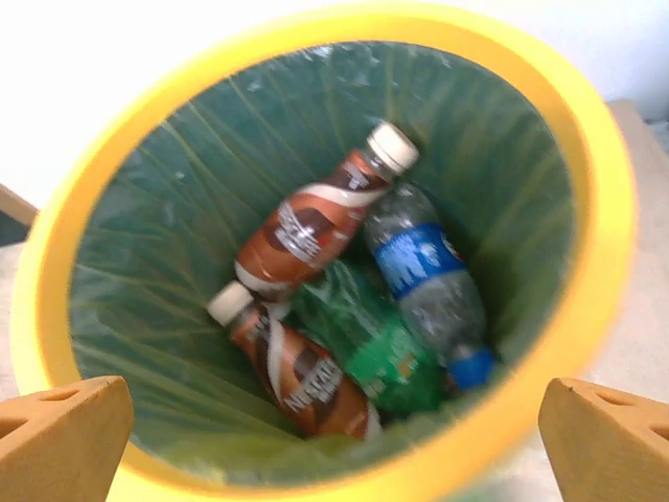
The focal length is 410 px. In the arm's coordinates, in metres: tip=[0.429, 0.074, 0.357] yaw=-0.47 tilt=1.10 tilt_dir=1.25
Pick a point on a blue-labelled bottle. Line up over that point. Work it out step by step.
Blue-labelled bottle: pixel (423, 267)
Going straight down, the gripper lands at: (370, 430)
Gap right in the picture: about 0.018 m
Gap up in the picture: about 0.127 m
Picture right, in the arm's axes = (cos(yaw), sin(yaw)) = (cos(-0.47), sin(-0.47)) = (0.892, -0.453)
Picture up, in the arm's axes = (-sin(yaw), cos(yaw)) = (0.453, 0.892)
Move = gap right * picture right + gap up * picture up = 0.018 * (0.892, -0.453) + 0.127 * (0.453, 0.892) = (0.074, 0.105) m
Goal = tip + move = (0.429, 0.074) + (0.074, 0.105) = (0.503, 0.179) m
Length of the move = sqrt(0.074^2 + 0.105^2) = 0.128 m
Lined up before the move (within 0.02 m)? 0.128 >= 0.02, so no
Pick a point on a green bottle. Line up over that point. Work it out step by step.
Green bottle: pixel (382, 350)
Going straight down, the gripper lands at: (370, 430)
Gap right in the picture: about -0.021 m (measured in the arm's xy plane; from this camera angle, the point appears right of the landing spot)
Gap up in the picture: about 0.083 m
Picture right, in the arm's axes = (cos(yaw), sin(yaw)) = (cos(-0.47), sin(-0.47)) = (0.892, -0.453)
Picture up, in the arm's axes = (-sin(yaw), cos(yaw)) = (0.453, 0.892)
Move = gap right * picture right + gap up * picture up = -0.021 * (0.892, -0.453) + 0.083 * (0.453, 0.892) = (0.019, 0.084) m
Goal = tip + move = (0.429, 0.074) + (0.019, 0.084) = (0.448, 0.158) m
Length of the move = sqrt(0.019^2 + 0.084^2) = 0.086 m
Lined up before the move (within 0.02 m)? 0.086 >= 0.02, so no
